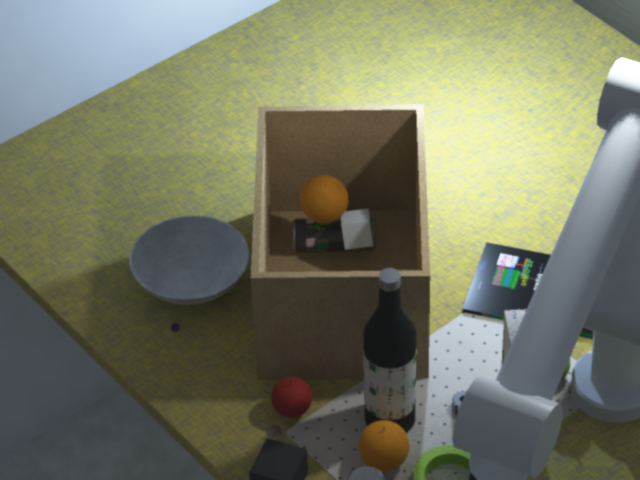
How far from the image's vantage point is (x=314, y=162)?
11.494ft

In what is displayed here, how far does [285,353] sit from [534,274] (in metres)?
0.445

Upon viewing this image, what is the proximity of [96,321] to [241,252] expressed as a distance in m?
0.254

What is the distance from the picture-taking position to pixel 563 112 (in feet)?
12.293

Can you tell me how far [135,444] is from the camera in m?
4.207

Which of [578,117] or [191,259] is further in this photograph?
[578,117]

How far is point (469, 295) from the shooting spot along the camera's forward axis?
342.5 cm

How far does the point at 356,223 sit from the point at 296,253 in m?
0.143

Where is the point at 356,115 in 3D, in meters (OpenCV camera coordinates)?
(0.057, -0.196, 3.433)

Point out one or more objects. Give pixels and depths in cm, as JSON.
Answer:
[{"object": "bottle", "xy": [390, 358], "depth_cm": 311.0}]

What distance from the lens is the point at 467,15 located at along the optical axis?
394.5 centimetres

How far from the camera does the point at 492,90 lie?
12.445 ft

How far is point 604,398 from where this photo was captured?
3.227 metres

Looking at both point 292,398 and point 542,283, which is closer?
point 542,283

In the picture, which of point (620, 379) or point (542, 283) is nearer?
point (542, 283)

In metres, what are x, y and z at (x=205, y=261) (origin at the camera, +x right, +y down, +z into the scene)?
(-0.184, 0.034, 3.501)

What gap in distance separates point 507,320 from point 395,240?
16.56 inches

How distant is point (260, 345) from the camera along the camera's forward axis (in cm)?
326.4
